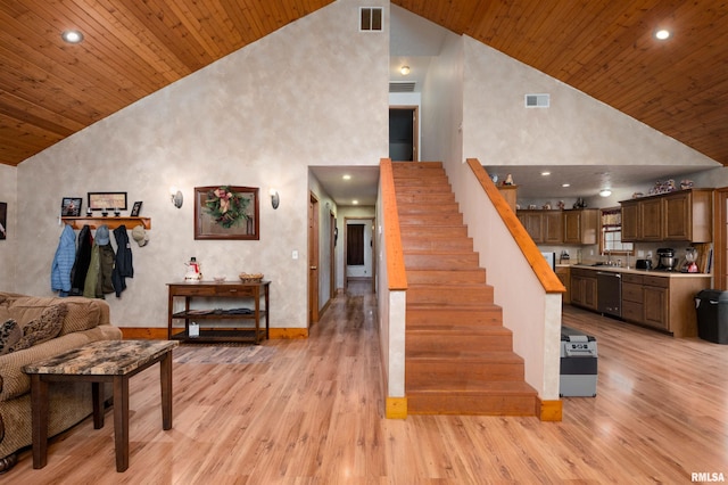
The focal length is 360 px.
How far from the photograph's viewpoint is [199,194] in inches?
196

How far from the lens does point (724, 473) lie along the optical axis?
206 centimetres

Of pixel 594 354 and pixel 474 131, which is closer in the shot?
pixel 594 354

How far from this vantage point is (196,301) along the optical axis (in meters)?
5.02

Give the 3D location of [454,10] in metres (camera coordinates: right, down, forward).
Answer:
(1.16, -2.98, 4.67)

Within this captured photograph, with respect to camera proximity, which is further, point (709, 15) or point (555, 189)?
point (555, 189)

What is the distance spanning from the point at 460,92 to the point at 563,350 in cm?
355

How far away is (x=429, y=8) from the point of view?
16.7ft

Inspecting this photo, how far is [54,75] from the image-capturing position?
383 centimetres

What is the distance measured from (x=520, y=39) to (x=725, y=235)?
402cm

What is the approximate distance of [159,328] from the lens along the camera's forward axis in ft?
16.4

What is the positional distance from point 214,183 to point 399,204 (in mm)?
2595

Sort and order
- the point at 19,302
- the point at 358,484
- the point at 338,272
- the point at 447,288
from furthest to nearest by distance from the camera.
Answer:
the point at 338,272 > the point at 447,288 > the point at 19,302 > the point at 358,484

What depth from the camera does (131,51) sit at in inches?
158

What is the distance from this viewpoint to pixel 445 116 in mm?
5922

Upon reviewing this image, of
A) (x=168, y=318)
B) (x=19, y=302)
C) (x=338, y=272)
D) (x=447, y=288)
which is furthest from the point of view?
(x=338, y=272)

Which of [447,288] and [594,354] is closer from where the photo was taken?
[594,354]

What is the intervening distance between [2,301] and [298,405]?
2424mm

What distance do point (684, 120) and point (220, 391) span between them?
5936 mm

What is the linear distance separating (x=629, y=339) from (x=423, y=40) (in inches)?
222

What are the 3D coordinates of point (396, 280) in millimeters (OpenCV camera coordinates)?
(241, 284, 2701)

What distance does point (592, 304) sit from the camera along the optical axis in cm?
682

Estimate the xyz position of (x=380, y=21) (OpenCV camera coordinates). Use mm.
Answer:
(226, -3035, 4980)
